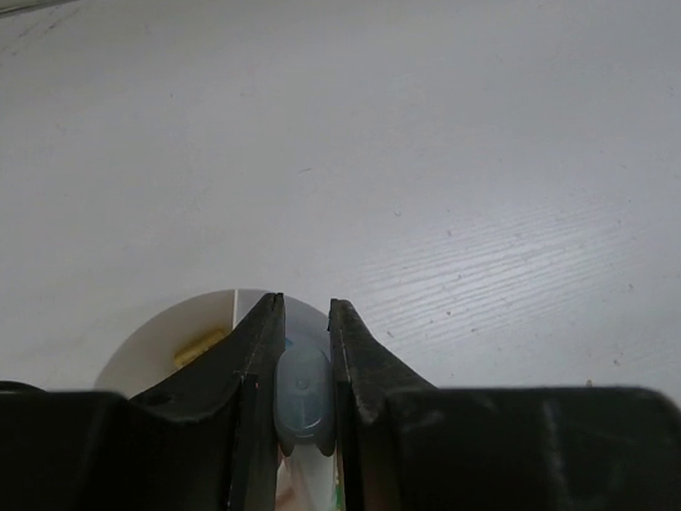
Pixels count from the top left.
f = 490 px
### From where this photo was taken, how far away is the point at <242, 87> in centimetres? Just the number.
43.1

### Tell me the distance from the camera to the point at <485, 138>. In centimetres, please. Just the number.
40.1

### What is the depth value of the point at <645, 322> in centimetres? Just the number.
33.3

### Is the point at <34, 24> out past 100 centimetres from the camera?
No

